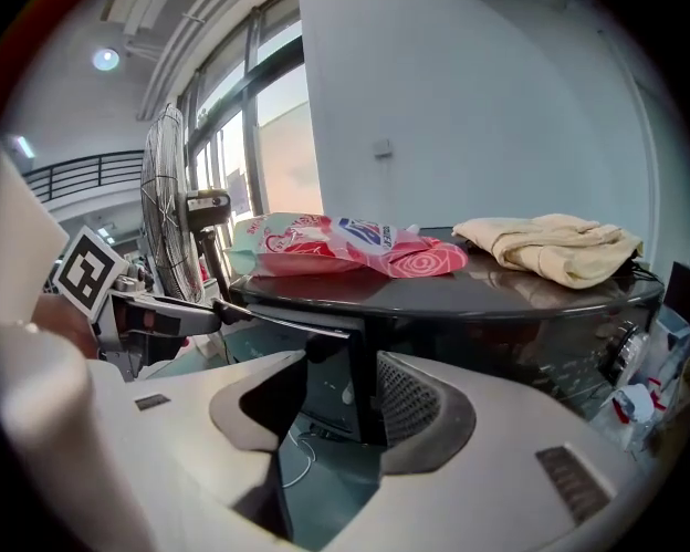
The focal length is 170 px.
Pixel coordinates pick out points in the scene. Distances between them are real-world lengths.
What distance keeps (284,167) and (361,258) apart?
1.61m

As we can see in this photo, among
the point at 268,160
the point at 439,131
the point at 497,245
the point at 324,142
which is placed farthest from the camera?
the point at 268,160

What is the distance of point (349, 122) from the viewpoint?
26.60 inches

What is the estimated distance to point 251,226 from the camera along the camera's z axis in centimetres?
20.1

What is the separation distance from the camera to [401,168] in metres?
0.68

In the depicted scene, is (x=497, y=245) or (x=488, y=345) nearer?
(x=488, y=345)

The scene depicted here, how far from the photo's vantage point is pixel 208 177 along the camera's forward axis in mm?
1744

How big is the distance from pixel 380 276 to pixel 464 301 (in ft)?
0.27

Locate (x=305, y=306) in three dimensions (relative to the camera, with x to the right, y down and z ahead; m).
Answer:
(-0.034, 0.027, 0.144)

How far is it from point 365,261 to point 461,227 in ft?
0.64

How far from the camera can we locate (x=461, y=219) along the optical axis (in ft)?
2.14

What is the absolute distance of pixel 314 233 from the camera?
19.6 cm

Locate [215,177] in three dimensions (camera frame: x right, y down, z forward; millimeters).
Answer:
(-1739, -1311, 1695)

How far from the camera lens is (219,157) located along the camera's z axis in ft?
5.14

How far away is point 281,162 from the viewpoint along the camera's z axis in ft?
4.29

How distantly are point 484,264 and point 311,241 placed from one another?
0.628ft

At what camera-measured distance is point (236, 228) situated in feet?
0.65

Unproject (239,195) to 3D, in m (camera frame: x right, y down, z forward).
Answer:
(-1.206, -0.919, 1.605)

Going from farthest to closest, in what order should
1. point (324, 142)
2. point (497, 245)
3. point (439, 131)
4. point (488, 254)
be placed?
point (324, 142) > point (439, 131) > point (488, 254) > point (497, 245)

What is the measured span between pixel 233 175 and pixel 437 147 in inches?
80.89

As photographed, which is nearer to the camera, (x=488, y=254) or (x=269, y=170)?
(x=488, y=254)

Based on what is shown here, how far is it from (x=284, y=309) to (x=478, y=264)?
8.08 inches

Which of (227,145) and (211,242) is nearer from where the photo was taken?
(211,242)
